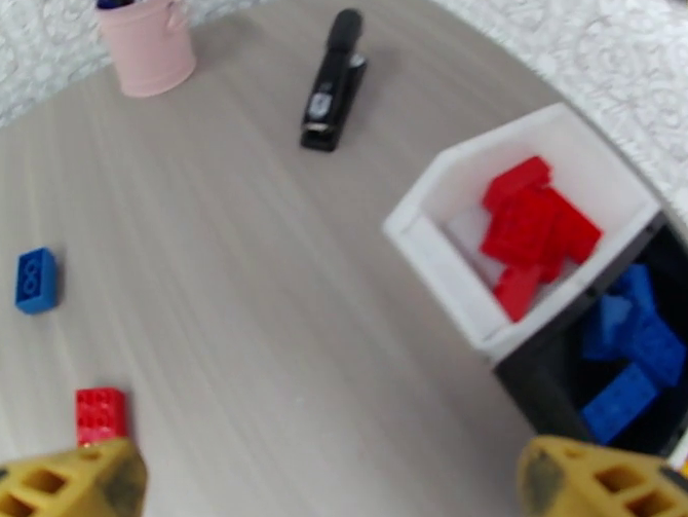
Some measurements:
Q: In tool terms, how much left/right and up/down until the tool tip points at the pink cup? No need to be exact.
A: Left by 188 mm / up by 125 mm
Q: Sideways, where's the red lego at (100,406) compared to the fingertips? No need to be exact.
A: Left by 157 mm
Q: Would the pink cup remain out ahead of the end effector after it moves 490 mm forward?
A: No
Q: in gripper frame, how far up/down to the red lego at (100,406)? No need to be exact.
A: Down by 107 mm
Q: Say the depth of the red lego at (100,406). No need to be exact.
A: Around 235 mm
